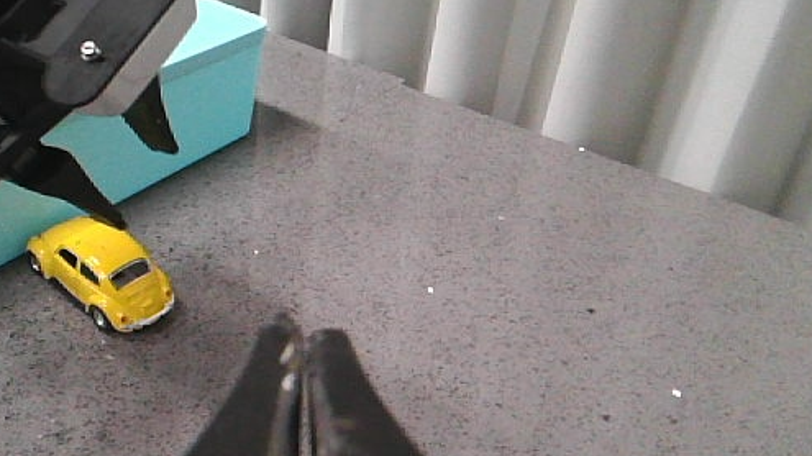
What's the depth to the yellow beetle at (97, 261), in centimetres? 47.4 cm
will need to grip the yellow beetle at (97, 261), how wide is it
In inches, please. 1.9 in
